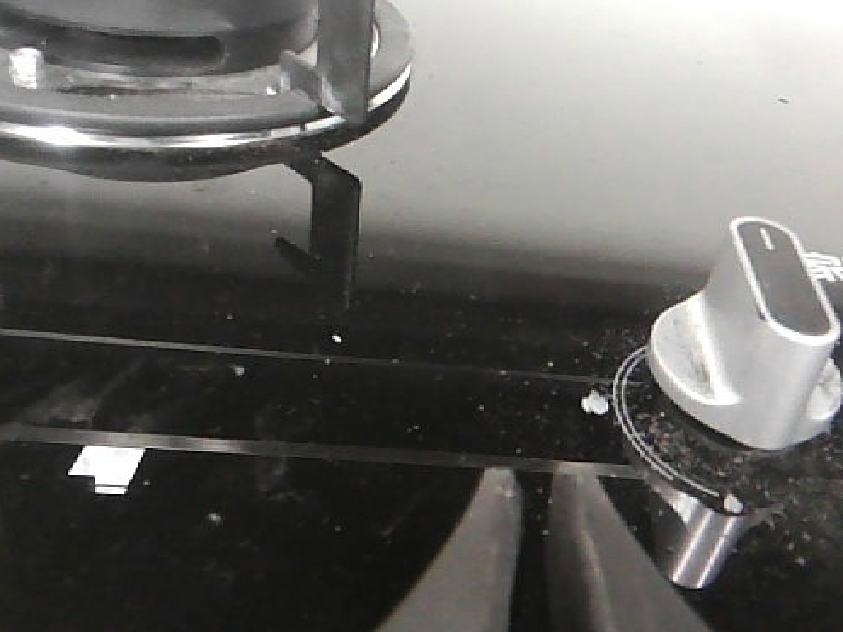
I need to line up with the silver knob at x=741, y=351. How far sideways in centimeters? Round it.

right 4 cm

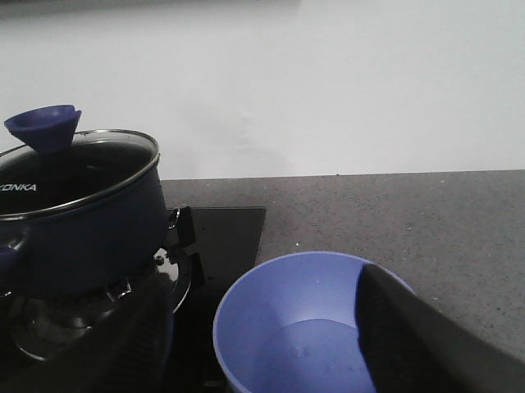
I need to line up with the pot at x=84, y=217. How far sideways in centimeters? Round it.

left 13 cm

